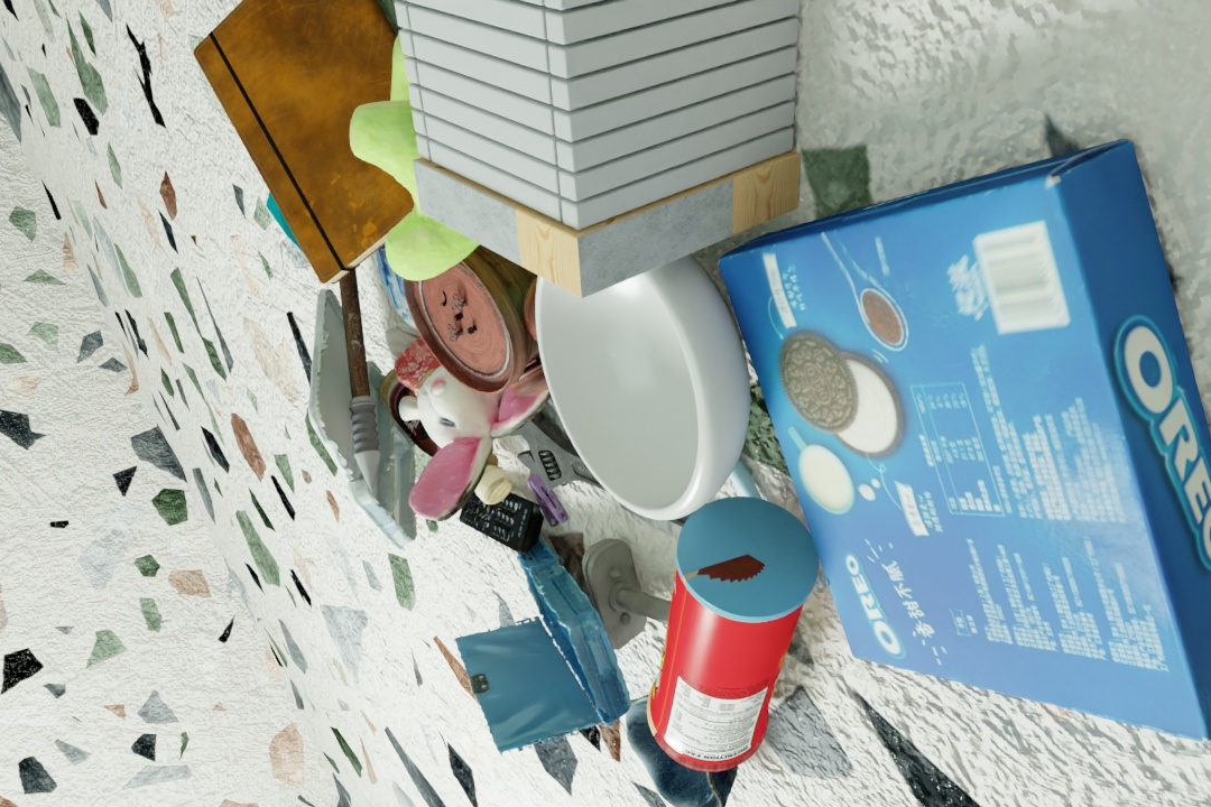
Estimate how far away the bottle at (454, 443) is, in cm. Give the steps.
Edges: (428, 352), (428, 519)
Actual size across the view: about 15.5 cm
Size in pixels = 519 - 352 = 167 px
Focal length: about 1030 px
Depth = focal length * actual size / size in pixels = 1030 * 15.5 / 167 = 95.6 cm
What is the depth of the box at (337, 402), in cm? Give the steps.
Edges: (317, 307), (415, 534)
Actual size across the view: about 23.2 cm
Size in pixels = sqrt((415 - 317)^2 + (534 - 307)^2) = 247 px
Depth = focal length * actual size / size in pixels = 1030 * 23.2 / 247 = 96.7 cm
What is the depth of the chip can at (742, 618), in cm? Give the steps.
Edges: (770, 502), (682, 765)
Actual size across the view: about 17.9 cm
Size in pixels = sqrt((770 - 682)^2 + (765 - 502)^2) = 277 px
Depth = focal length * actual size / size in pixels = 1030 * 17.9 / 277 = 66.6 cm
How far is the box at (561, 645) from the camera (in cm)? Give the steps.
Edges: (540, 539), (613, 723)
Actual size across the view: about 16.3 cm
Size in pixels = sqrt((613 - 540)^2 + (723 - 539)^2) = 198 px
Depth = focal length * actual size / size in pixels = 1030 * 16.3 / 198 = 84.8 cm
